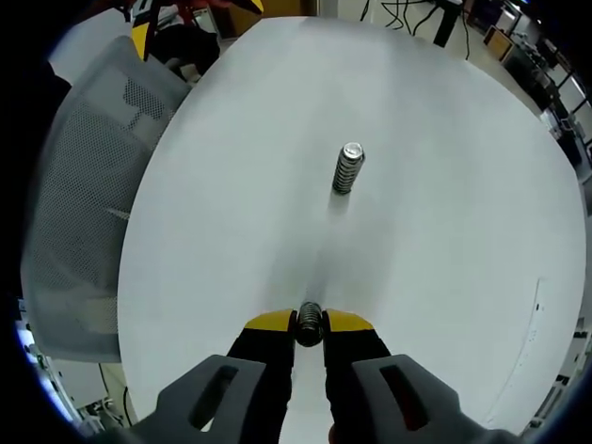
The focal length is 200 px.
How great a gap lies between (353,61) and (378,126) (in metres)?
0.126

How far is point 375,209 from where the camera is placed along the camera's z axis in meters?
0.155

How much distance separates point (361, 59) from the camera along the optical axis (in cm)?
19.9

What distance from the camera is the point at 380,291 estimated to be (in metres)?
0.141

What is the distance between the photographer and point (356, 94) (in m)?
0.183

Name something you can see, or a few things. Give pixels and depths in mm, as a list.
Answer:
- spring-covered pin (309, 326): 98 mm

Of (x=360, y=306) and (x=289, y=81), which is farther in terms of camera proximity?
(x=289, y=81)

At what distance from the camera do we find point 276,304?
14.7 centimetres

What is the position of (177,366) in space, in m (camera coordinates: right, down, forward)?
(-0.128, 0.151, 0.141)

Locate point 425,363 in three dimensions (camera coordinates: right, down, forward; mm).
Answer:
(118, 131, 120)

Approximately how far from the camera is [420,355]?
12.3 cm

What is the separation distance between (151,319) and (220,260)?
118 millimetres

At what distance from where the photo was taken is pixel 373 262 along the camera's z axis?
146 mm

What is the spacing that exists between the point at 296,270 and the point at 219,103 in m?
0.211

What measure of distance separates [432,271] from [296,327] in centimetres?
12.5

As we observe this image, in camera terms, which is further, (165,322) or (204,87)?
(204,87)

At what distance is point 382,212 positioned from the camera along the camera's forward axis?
0.154 meters

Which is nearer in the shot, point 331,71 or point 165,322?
point 165,322
